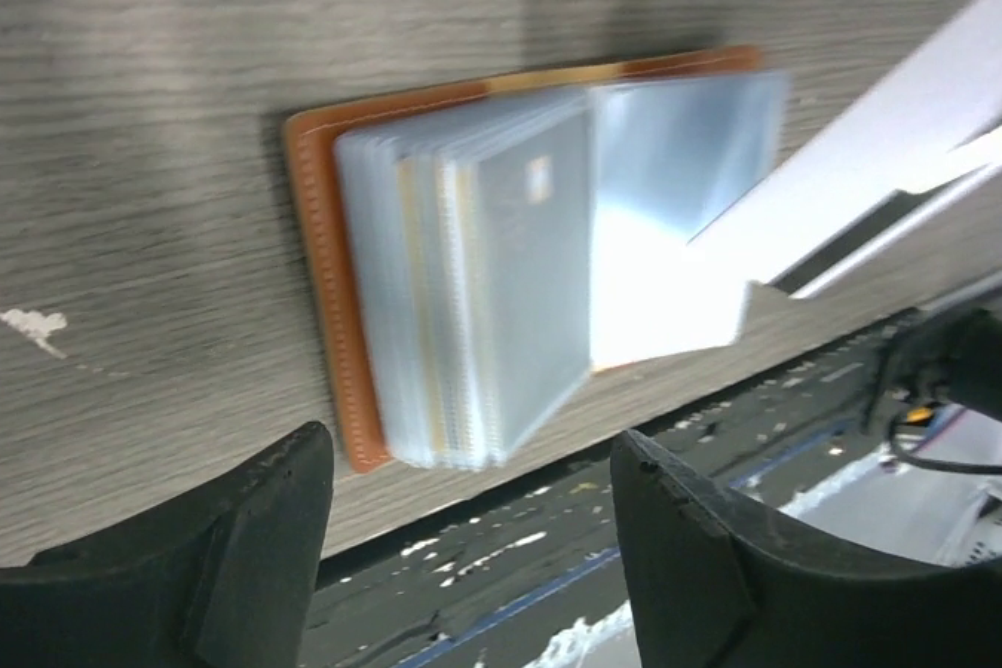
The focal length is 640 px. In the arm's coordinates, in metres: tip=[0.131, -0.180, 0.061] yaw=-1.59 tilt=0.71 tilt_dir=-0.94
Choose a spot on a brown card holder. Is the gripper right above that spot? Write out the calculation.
Brown card holder: at (315, 126)
Spot straight below the gripper: (407, 386)
Error right in the image ≈ -0.012 m
Error up in the image ≈ 0.065 m
Image right, in the arm's axes = (cos(yaw), sin(yaw)) = (cos(-1.59), sin(-1.59)) = (-0.019, -1.000)
Image up, in the arm's axes = (-sin(yaw), cos(yaw)) = (1.000, -0.019)
Move = error right × image right + error up × image up = -0.012 × (-0.019, -1.000) + 0.065 × (1.000, -0.019) = (0.065, 0.011) m
Target = tip + move = (0.131, -0.180) + (0.065, 0.011) = (0.196, -0.169) m
Distance to move = √(0.065² + 0.011²) = 0.066 m
Lined up (within 0.02 m)? 0.066 ≥ 0.02, so no
